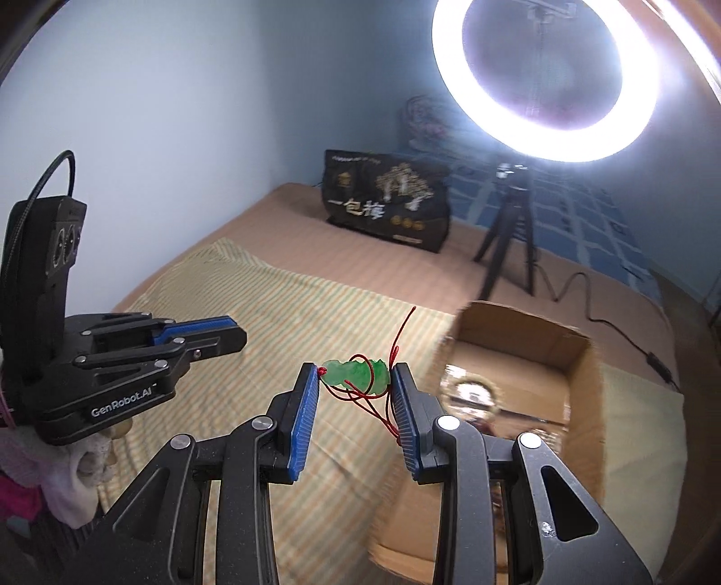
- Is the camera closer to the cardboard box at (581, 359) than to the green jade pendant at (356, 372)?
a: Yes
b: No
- b
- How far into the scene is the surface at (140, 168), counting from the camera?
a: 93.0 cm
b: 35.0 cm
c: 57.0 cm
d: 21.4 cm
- b
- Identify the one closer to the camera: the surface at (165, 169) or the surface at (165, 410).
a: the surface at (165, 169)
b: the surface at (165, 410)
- b
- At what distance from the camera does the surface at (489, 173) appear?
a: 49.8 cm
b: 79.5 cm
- b
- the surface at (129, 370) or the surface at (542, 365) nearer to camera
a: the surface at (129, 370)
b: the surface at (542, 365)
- a
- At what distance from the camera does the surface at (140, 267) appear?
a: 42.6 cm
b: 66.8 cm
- a
